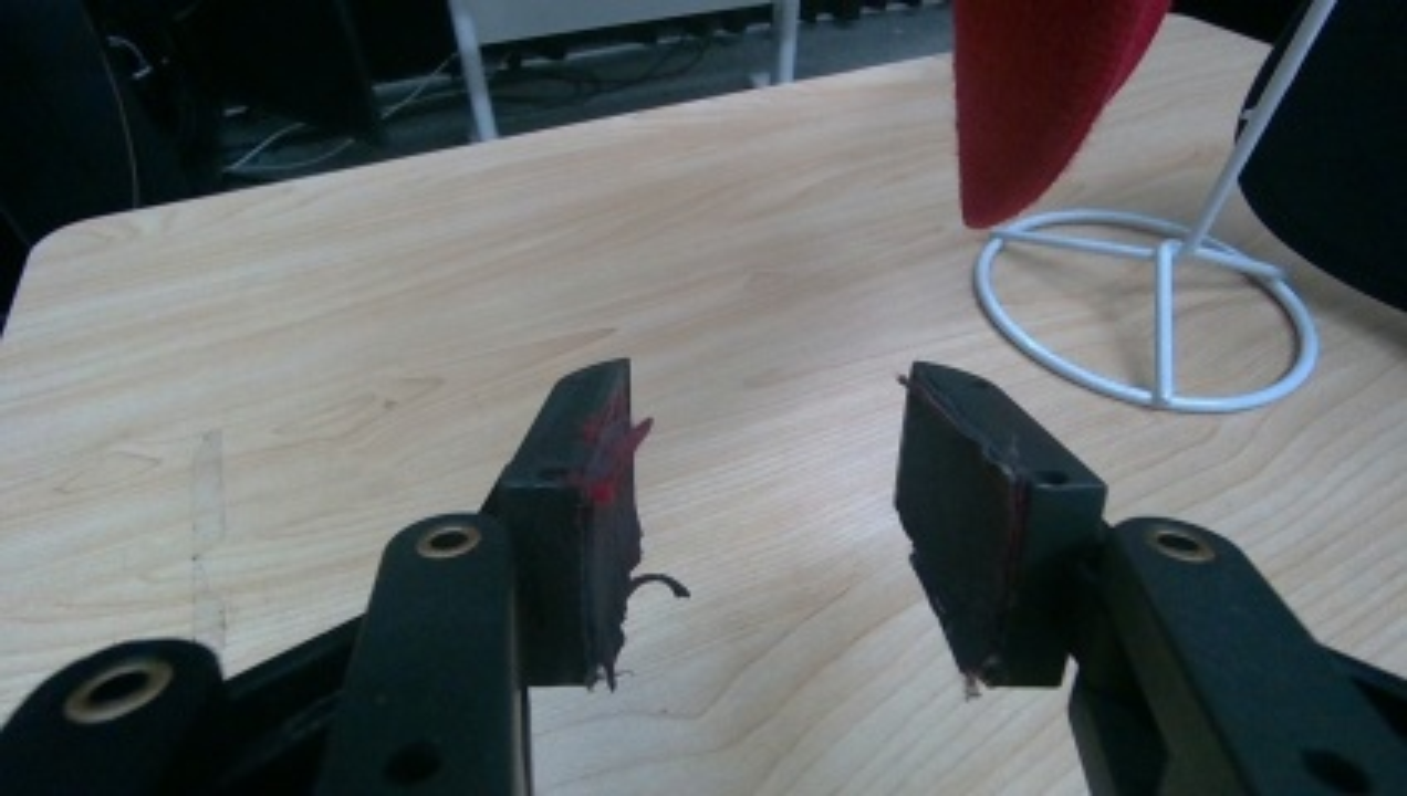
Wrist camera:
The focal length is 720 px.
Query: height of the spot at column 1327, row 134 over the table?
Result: 0.059 m
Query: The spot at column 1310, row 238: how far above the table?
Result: 0.019 m
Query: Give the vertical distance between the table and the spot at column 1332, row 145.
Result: 0.056 m
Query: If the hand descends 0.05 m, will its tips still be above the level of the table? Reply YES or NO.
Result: YES
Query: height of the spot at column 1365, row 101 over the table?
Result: 0.074 m
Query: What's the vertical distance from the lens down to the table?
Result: 0.195 m
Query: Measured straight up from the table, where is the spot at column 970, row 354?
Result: 0.000 m
